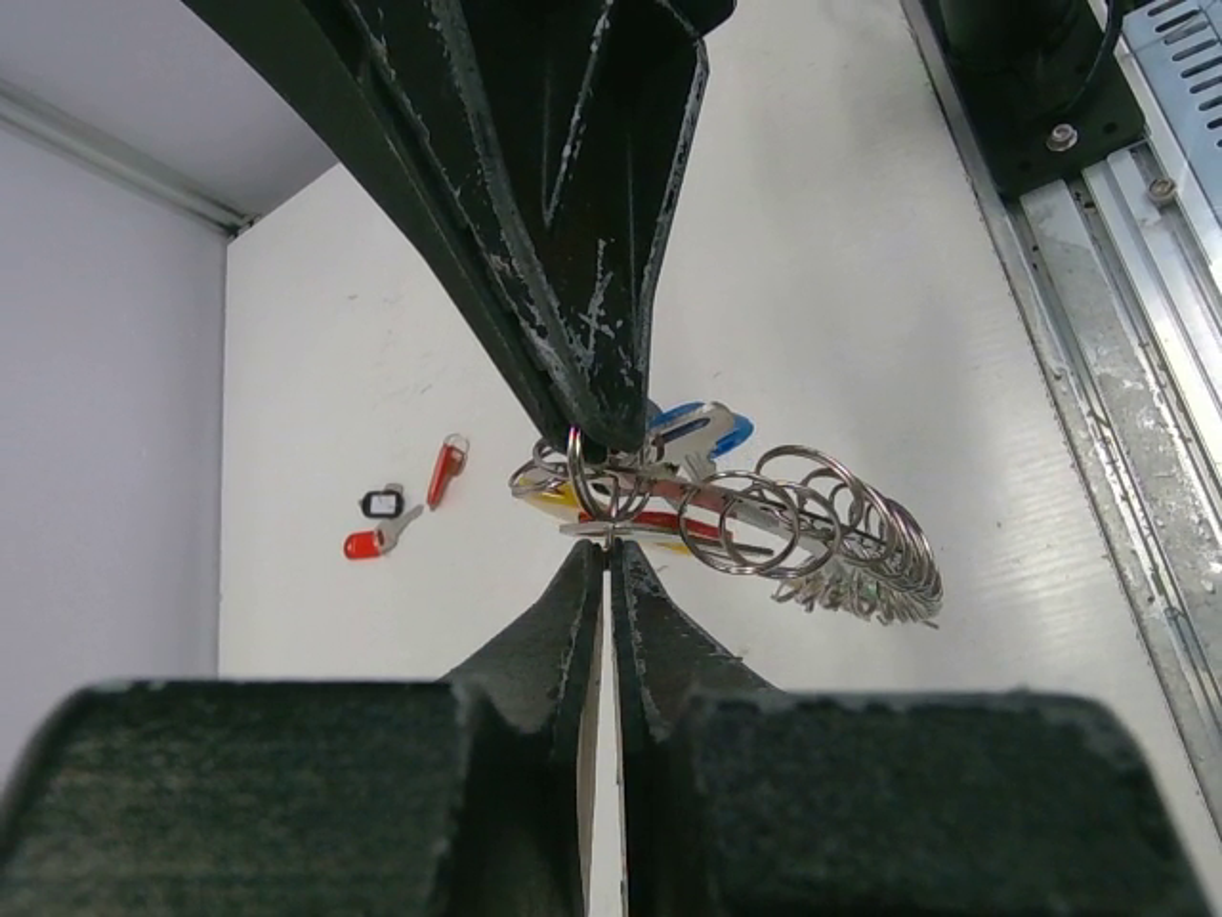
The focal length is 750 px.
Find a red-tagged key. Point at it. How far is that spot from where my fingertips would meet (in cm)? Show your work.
Where the fingertips would meet: pixel (612, 557), depth ≈ 14.9 cm
Red-tagged key: pixel (451, 459), depth ≈ 57.3 cm
Ahead = object depth - fingertip depth = 57.3 - 14.9 = 42.4 cm
Right of the fingertips ≈ -12.3 cm
Down from the fingertips ≈ -2.3 cm
Distance = sqrt(ahead^2 + right^2 + down^2) = sqrt(42.4^2 + (-12.3)^2 + (-2.3)^2) = 44.2 cm
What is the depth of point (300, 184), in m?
0.85
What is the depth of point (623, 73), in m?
0.14
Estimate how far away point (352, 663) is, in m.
0.59
